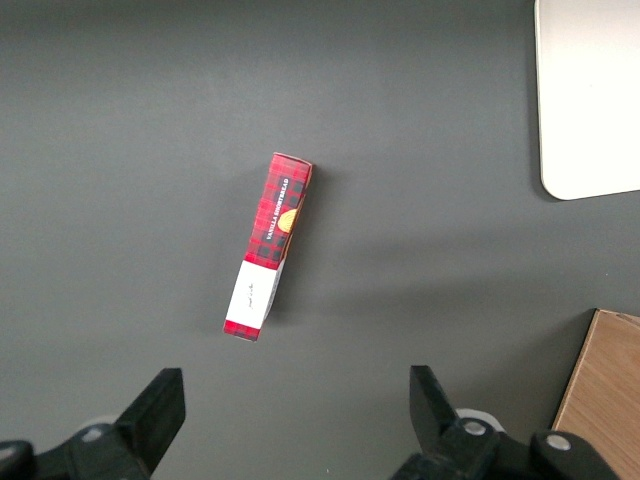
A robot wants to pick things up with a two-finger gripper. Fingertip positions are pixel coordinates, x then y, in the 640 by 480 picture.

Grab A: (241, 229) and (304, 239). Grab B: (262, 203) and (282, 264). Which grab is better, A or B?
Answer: A

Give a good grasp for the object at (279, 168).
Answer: [[244, 237], [294, 253]]

